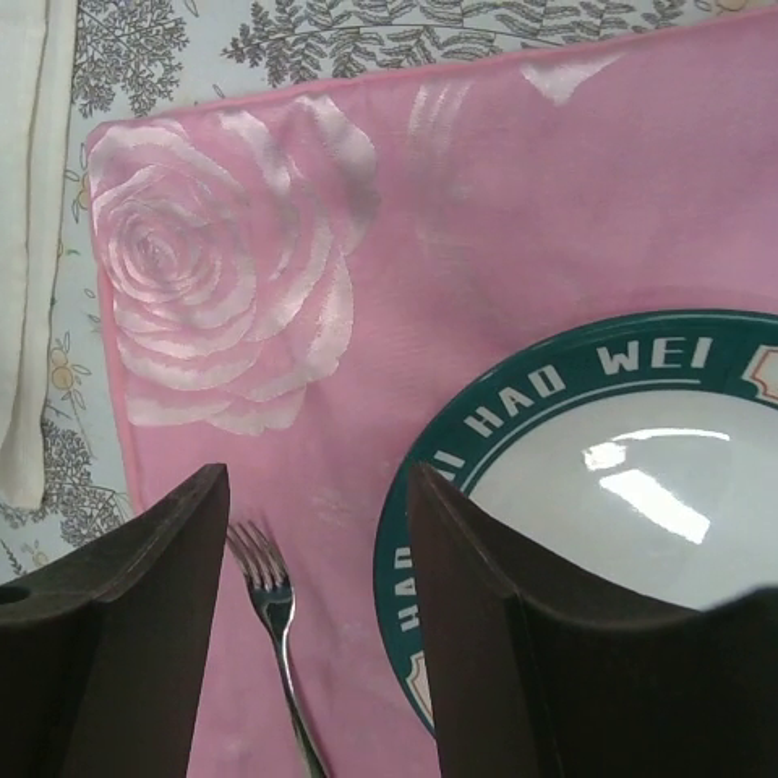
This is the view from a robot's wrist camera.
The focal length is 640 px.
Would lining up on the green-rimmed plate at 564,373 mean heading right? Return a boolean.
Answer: true
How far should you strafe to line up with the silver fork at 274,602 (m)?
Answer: left by 0.019
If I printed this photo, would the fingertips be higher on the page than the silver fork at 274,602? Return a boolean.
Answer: true
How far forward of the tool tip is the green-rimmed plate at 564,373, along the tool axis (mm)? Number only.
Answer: 56
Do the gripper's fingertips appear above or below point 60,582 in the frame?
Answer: above
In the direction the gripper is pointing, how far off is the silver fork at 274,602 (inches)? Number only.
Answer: 1.2
